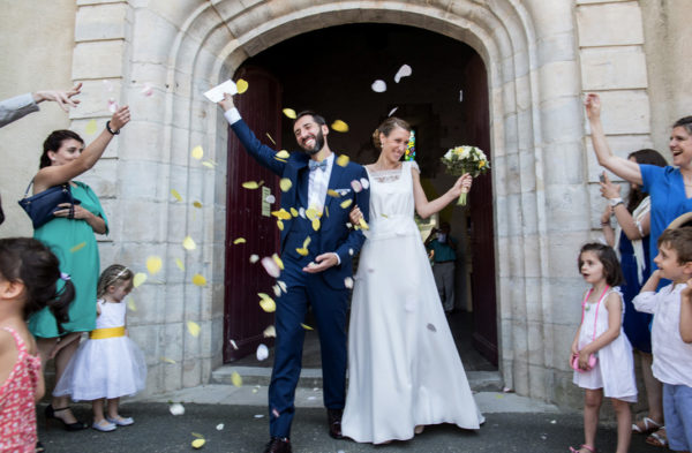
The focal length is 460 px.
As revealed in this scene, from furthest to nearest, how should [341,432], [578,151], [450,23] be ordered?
[450,23] > [578,151] > [341,432]

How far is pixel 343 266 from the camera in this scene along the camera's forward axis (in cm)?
277

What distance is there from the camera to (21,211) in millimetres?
3811

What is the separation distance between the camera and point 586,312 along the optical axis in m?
2.61

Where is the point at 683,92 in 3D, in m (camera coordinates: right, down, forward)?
(2.43, -0.97, 3.31)

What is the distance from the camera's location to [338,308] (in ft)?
9.08

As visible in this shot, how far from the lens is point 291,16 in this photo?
412cm

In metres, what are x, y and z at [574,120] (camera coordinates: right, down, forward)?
(1.70, -0.79, 3.42)

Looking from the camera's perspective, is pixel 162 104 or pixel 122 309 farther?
pixel 162 104

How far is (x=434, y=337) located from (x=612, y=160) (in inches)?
57.1

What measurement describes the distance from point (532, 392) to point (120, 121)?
335 cm

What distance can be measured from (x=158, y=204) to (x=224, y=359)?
5.04ft

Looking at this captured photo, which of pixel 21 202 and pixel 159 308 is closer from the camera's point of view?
pixel 21 202

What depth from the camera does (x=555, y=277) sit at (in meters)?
3.37

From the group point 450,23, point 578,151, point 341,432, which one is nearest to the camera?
point 341,432

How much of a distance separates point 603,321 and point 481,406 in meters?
1.20

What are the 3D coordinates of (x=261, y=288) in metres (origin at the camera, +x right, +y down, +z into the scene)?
(-0.91, 0.67, 4.95)

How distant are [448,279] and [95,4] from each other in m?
6.48

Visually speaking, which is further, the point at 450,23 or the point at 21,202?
the point at 450,23

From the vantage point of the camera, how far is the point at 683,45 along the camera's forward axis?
11.0ft

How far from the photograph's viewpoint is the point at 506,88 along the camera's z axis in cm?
378

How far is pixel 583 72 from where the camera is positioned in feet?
11.2

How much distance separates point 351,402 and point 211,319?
5.47 ft
